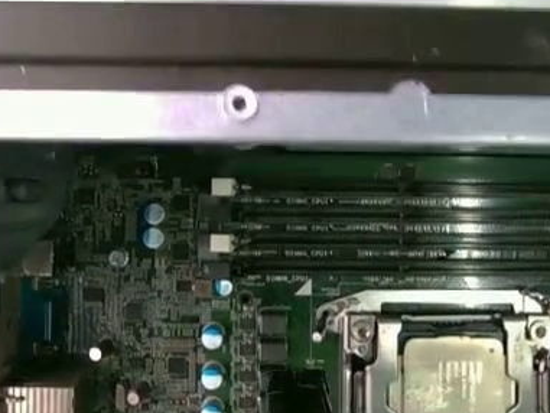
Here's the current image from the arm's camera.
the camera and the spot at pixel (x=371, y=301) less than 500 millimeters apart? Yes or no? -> Yes.
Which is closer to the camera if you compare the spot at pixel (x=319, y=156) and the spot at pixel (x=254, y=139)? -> The spot at pixel (x=254, y=139).
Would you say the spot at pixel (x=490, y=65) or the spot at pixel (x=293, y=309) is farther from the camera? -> The spot at pixel (x=293, y=309).
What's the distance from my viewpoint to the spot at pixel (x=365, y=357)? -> 226 millimeters.
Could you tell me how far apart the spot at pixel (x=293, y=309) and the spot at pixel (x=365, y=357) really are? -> 33 millimeters.
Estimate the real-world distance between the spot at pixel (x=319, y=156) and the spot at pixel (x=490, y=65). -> 150 millimeters.
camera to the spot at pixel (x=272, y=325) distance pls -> 221 millimeters.
